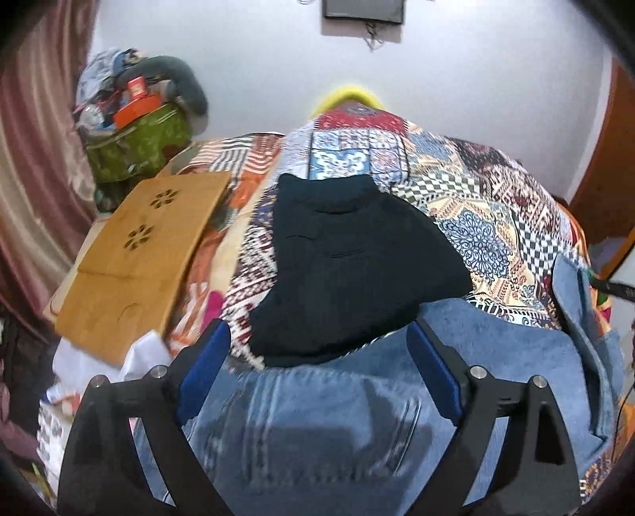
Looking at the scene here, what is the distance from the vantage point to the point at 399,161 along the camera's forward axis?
0.483 meters

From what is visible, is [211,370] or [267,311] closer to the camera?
[211,370]

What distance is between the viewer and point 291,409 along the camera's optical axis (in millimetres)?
172

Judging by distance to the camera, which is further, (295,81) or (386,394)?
(295,81)

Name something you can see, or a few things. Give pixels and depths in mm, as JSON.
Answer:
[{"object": "blue jeans", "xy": [325, 416], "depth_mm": 165}, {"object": "wooden lap board", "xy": [135, 254], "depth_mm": 396}, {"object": "patterned bedspread", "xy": [476, 222], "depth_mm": 314}, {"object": "black garment", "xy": [345, 270], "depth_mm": 298}, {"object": "green bag", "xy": [135, 147], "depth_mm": 889}]

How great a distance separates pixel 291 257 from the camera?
317mm

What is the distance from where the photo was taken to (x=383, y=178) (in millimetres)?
484

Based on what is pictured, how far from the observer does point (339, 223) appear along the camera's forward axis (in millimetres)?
372

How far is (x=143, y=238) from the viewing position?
425 millimetres

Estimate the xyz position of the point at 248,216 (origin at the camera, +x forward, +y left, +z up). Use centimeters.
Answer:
(44.5, 13.1, 7.5)

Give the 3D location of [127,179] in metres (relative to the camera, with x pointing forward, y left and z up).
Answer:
(1.080, 1.140, 0.459)

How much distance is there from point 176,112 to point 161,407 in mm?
1535

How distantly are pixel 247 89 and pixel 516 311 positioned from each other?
148.0cm

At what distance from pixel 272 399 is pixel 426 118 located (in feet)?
5.010

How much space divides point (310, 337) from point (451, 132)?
1539mm

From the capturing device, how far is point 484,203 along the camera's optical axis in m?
0.351

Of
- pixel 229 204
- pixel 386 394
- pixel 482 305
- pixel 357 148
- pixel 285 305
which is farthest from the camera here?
pixel 229 204

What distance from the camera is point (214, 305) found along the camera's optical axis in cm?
29.9
